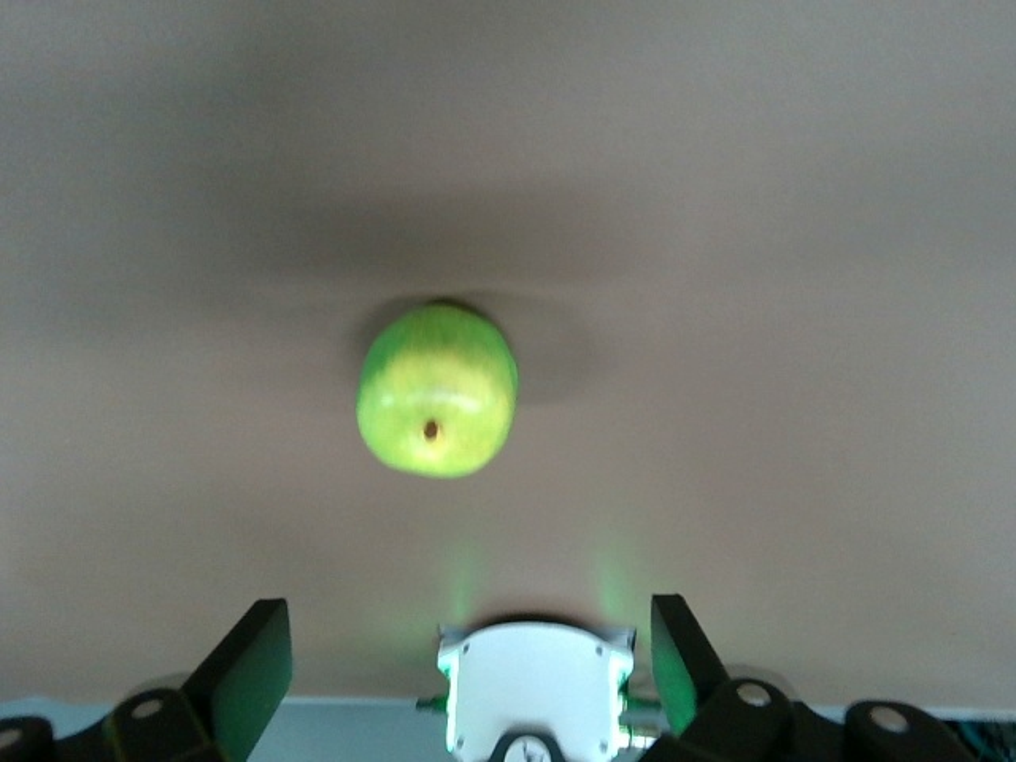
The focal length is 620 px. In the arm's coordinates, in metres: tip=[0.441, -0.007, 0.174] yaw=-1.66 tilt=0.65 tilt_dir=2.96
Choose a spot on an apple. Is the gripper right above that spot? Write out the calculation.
Apple: pixel (438, 380)
Spot straight below the gripper: (508, 256)
Error right in the picture ≈ -0.027 m
Error up in the picture ≈ -0.027 m
Picture right, in the arm's axes = (cos(yaw), sin(yaw)) = (cos(-1.66), sin(-1.66)) = (-0.089, -0.996)
Picture up, in the arm's axes = (-sin(yaw), cos(yaw)) = (0.996, -0.089)
Move = error right × picture right + error up × picture up = -0.027 × (-0.089, -0.996) + (-0.027) × (0.996, -0.089) = (-0.024, 0.029) m
Goal = tip + move = (0.441, -0.007) + (-0.024, 0.029) = (0.417, 0.022) m
Distance to move = √((-0.024)² + 0.029²) = 0.038 m
Lined up (within 0.02 m)? 0.038 ≥ 0.02, so no
